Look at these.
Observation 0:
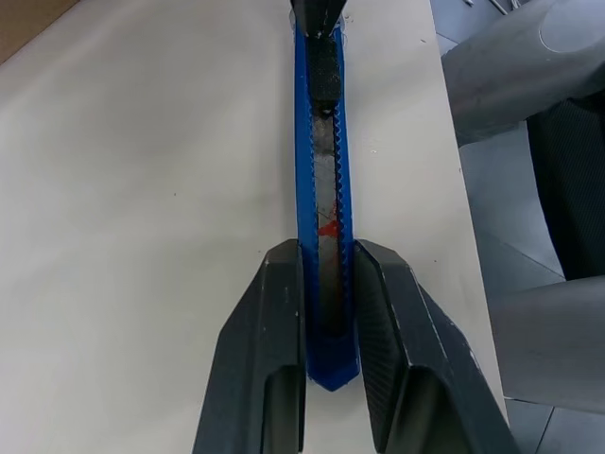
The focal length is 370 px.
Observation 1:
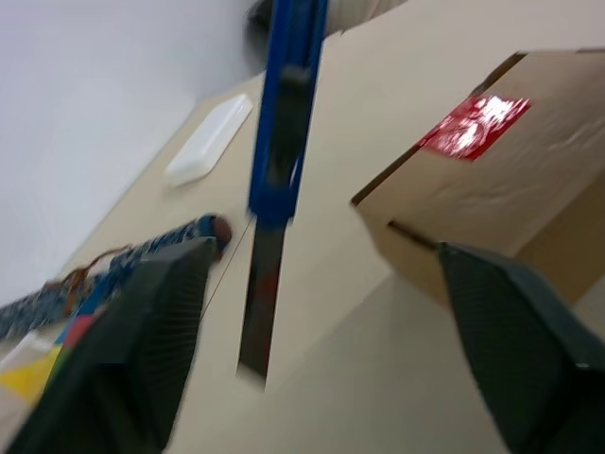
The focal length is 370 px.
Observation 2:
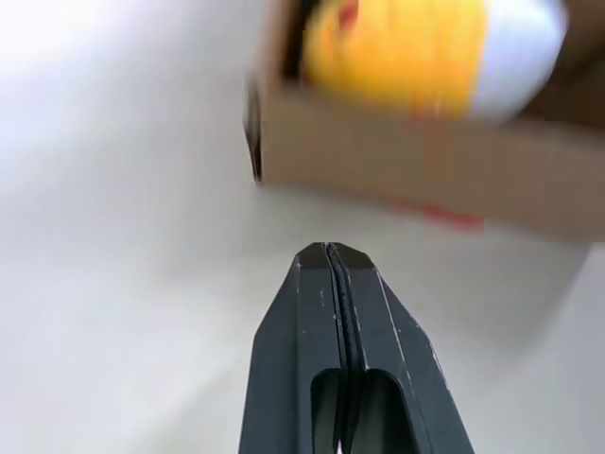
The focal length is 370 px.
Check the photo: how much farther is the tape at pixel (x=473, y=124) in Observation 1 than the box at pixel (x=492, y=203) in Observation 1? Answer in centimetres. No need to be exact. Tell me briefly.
Depth difference is 4 cm.
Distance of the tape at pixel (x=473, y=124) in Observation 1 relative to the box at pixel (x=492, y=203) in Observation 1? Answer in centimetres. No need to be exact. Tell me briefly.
Around 7 cm.
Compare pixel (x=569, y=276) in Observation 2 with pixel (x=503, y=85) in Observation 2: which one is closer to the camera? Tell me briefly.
Looks like pixel (x=503, y=85) in Observation 2.
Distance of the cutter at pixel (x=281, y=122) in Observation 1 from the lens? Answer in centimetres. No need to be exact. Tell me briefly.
It's 10 cm away.
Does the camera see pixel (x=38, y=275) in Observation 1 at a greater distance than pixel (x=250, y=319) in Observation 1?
yes
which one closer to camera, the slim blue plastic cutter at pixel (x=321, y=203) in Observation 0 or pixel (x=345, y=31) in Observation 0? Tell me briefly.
The slim blue plastic cutter at pixel (x=321, y=203) in Observation 0, I think.
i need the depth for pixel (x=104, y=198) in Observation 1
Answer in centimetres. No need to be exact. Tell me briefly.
Maybe 68 cm.
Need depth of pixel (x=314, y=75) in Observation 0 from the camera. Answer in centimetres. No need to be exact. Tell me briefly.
11 cm.
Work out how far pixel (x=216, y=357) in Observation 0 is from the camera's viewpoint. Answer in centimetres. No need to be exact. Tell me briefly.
I'd say 6 cm.
